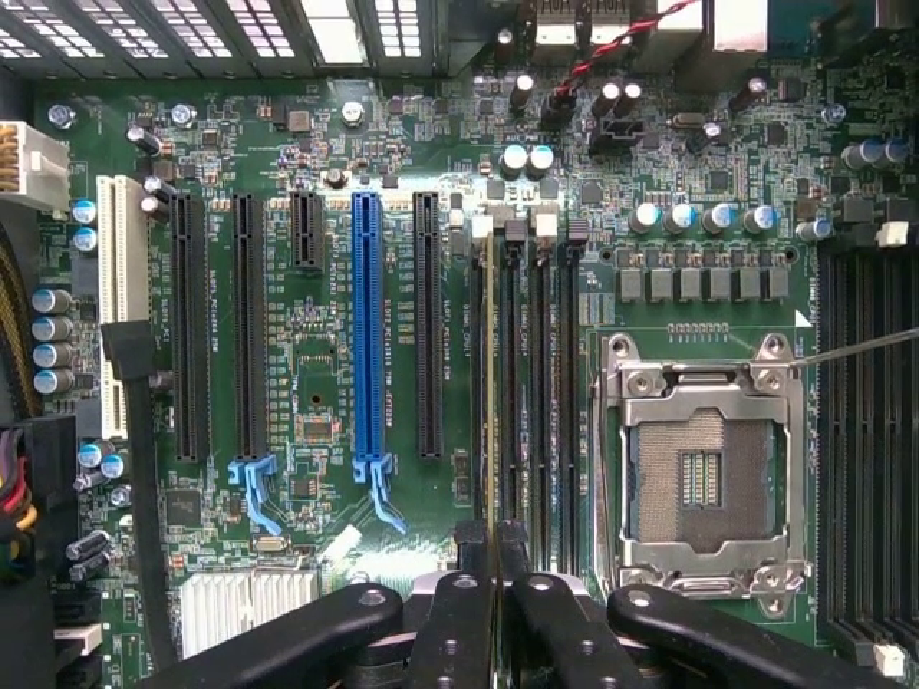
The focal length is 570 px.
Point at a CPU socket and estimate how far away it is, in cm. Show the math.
Pixel: (710, 429)
Edge pixels: (703, 362), (711, 597)
Apparent size = sqrt((711 - 703)^2 + (597 - 362)^2) = 235 px
Physical size: about 8.3 cm
Depth = focal length * physical size / apparent size = 570 * 8.3 / 235 = 20.1 cm
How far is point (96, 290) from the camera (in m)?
0.190
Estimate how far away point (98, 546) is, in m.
0.193
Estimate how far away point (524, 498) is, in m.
0.198
